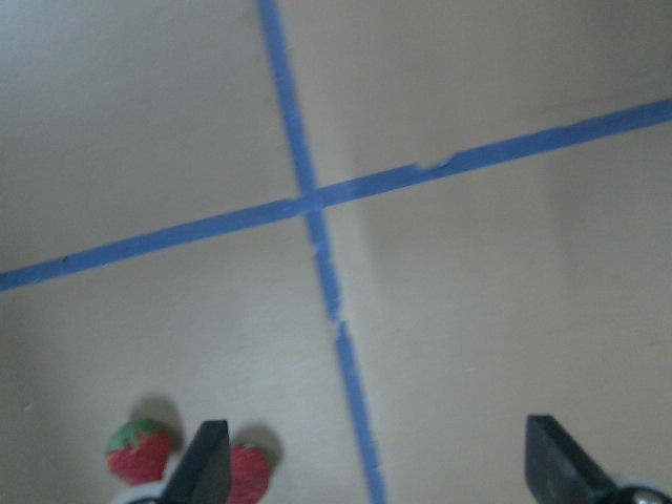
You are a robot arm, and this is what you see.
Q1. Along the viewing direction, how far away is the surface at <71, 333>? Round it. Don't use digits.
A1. Twenty-seven centimetres

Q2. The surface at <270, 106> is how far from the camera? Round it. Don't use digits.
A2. Twenty-four centimetres

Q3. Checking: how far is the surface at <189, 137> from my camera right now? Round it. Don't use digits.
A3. Twenty-five centimetres

